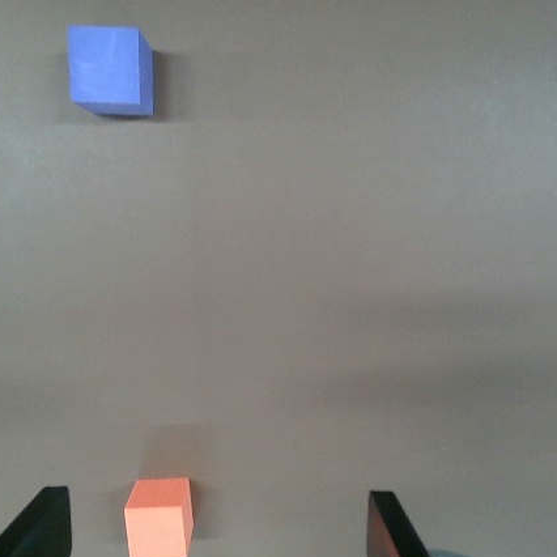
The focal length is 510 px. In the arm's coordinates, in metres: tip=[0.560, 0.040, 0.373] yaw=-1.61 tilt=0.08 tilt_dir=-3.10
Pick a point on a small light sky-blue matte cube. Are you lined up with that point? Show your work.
Small light sky-blue matte cube: pixel (110, 58)
Where the gripper would land: (240, 303)
Error right in the picture ≈ -0.105 m
Error up in the picture ≈ 0.219 m
Picture right, in the arm's axes = (cos(yaw), sin(yaw)) = (cos(-1.61), sin(-1.61)) = (-0.039, -0.999)
Picture up, in the arm's axes = (-sin(yaw), cos(yaw)) = (0.999, -0.039)
Move = error right × picture right + error up × picture up = -0.105 × (-0.039, -0.999) + 0.219 × (0.999, -0.039) = (0.223, 0.096) m
Goal = tip + move = (0.560, 0.040) + (0.223, 0.096) = (0.783, 0.136) m
Distance to move = √(0.223² + 0.096²) = 0.243 m
Lined up (within 0.02 m)? 0.243 ≥ 0.02, so no
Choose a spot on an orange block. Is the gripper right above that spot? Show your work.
Orange block: pixel (158, 506)
Where the gripper would land: (240, 303)
Error right in the picture ≈ -0.086 m
Error up in the picture ≈ -0.204 m
Picture right, in the arm's axes = (cos(yaw), sin(yaw)) = (cos(-1.61), sin(-1.61)) = (-0.039, -0.999)
Picture up, in the arm's axes = (-sin(yaw), cos(yaw)) = (0.999, -0.039)
Move = error right × picture right + error up × picture up = -0.086 × (-0.039, -0.999) + (-0.204) × (0.999, -0.039) = (-0.200, 0.094) m
Goal = tip + move = (0.560, 0.040) + (-0.200, 0.094) = (0.360, 0.134) m
Distance to move = √((-0.200)² + 0.094²) = 0.221 m
Lined up (within 0.02 m)? 0.221 ≥ 0.02, so no
